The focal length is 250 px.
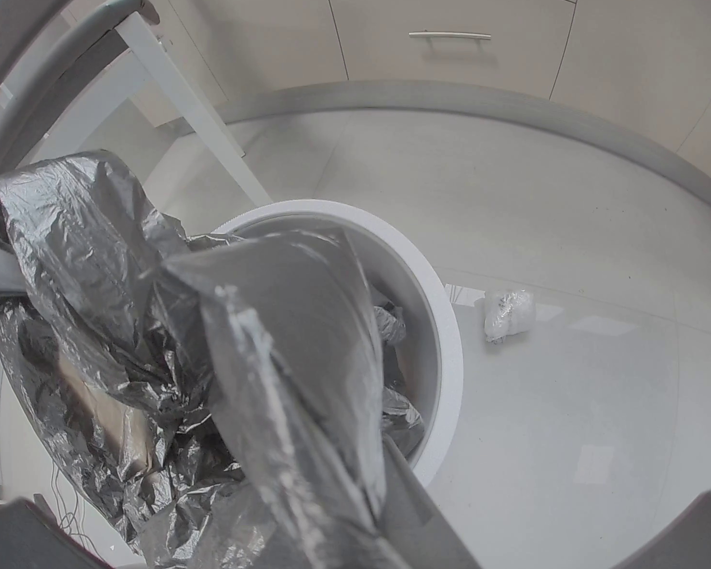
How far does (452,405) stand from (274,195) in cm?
55.7

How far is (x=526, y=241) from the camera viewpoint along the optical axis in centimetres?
38.4

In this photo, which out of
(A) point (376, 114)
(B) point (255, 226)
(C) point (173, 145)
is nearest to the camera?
(B) point (255, 226)

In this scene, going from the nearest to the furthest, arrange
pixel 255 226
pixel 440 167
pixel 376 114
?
pixel 255 226, pixel 440 167, pixel 376 114

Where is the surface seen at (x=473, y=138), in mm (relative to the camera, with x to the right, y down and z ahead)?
(273, -344, 502)

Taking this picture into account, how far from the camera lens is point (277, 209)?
17.8 centimetres

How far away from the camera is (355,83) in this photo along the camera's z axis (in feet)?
1.77

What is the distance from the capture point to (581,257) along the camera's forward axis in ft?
1.15

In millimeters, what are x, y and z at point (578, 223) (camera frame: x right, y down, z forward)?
(430, -126, 376)

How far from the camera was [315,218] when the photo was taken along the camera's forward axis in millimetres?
175

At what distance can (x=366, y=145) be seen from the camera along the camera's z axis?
0.55 metres

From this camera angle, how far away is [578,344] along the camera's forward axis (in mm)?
302

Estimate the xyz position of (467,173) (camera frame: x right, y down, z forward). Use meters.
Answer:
(0.228, -0.229, 0.464)

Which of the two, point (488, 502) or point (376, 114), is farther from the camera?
point (376, 114)

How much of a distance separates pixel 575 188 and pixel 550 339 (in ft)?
1.15

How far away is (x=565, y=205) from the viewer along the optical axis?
0.40 metres

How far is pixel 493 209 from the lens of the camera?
421 millimetres

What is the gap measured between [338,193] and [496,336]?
0.39 metres

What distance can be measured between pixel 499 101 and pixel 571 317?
0.52 m

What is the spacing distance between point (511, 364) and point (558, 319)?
0.372 feet

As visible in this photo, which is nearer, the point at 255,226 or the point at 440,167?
the point at 255,226

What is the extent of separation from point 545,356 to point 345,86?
74.2 cm

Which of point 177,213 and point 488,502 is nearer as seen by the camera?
point 488,502
